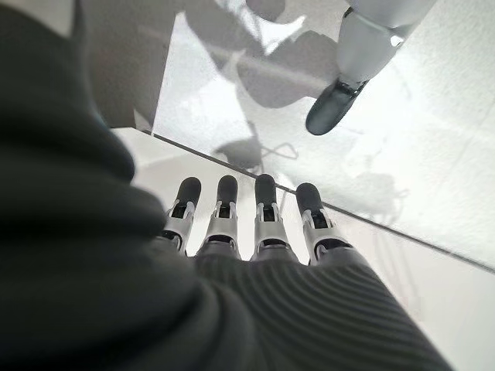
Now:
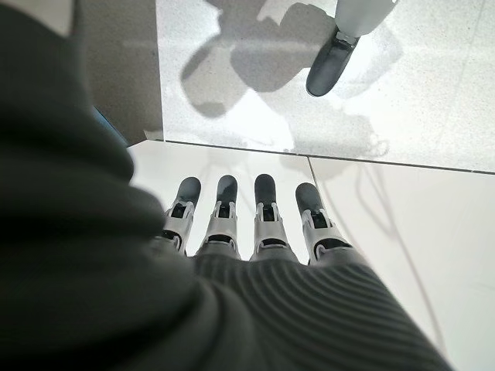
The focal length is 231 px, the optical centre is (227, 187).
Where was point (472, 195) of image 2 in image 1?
[436, 282]
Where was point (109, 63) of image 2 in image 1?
[119, 43]
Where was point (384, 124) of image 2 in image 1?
[371, 181]
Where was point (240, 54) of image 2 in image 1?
[247, 71]
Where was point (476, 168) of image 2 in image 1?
[454, 251]
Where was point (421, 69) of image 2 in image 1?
[421, 136]
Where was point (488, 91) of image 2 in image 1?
[486, 177]
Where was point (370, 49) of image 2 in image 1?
[375, 102]
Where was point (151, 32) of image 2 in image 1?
[167, 25]
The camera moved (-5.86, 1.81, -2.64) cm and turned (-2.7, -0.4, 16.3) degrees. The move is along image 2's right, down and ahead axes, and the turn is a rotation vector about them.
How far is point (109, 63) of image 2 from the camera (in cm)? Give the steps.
Same point in image 1: (119, 43)
Lens distortion: small
With the camera's turn undone = (119, 43) rotated by (2.7, 0.4, -16.3) degrees = (80, 65)
Parallax in x = 80 - 109 = -29 px
Pixels from centre = 80 - 227 = -147 px
Depth = (focal length * move right - pixels from centre * move ahead) / parallax = (231 * (-5.86) - (-147) * (-2.64)) / (-29) = (-1353.66 - 388.08) / (-29) = -1741.74 / (-29) = 60.1 cm
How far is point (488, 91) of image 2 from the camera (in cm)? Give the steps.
Same point in image 1: (486, 177)
Lens distortion: too large to triangulate
Estimated depth: about 46.5 cm
